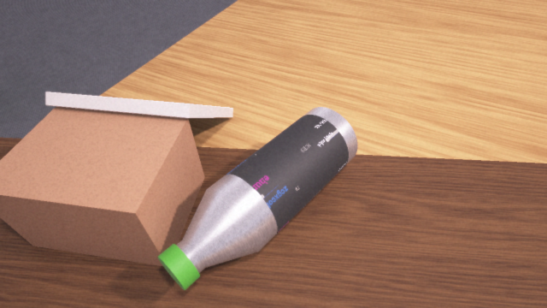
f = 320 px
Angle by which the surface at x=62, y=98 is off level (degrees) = 51
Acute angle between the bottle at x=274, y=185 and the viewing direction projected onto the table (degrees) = 44
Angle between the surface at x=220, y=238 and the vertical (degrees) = 43
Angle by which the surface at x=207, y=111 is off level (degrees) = 90
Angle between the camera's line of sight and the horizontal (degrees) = 46
